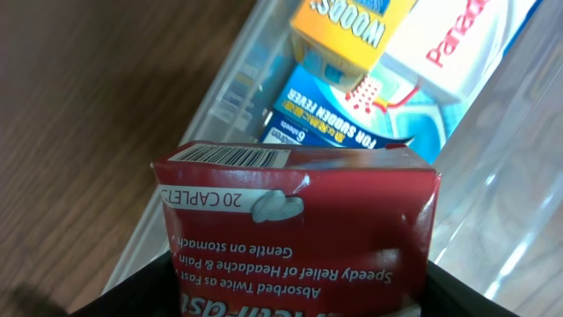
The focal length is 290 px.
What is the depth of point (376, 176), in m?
0.064
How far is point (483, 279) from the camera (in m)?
0.202
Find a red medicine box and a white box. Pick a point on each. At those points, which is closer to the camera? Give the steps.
Red medicine box: pixel (295, 221), depth: about 6.7 cm
White box: pixel (457, 44), depth: about 14.3 cm
Comparison: 6.7 < 14.3
Closer to the camera: red medicine box
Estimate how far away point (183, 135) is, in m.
0.211
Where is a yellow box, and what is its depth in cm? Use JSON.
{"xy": [347, 31], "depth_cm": 11.9}
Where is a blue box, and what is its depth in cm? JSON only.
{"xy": [339, 119], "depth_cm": 17.5}
